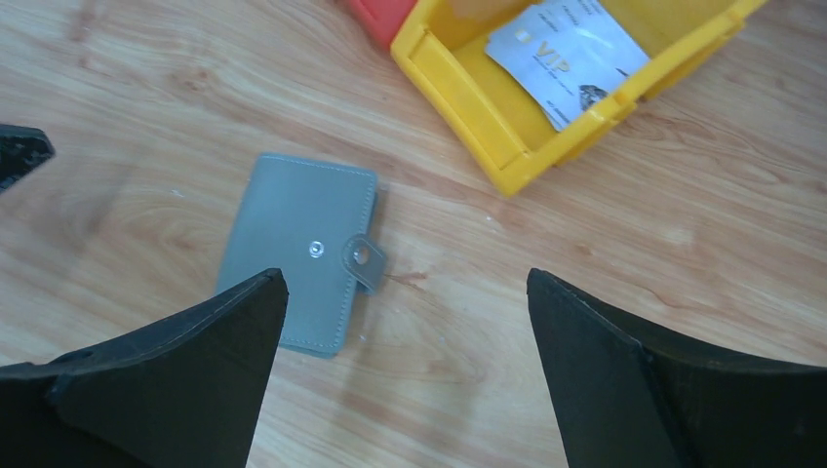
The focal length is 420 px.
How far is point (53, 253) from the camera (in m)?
0.24
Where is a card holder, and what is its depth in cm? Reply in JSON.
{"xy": [308, 204], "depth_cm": 23.7}
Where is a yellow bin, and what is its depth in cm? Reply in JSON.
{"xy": [518, 148], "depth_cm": 23.1}
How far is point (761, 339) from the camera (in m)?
0.26
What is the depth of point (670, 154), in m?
0.29
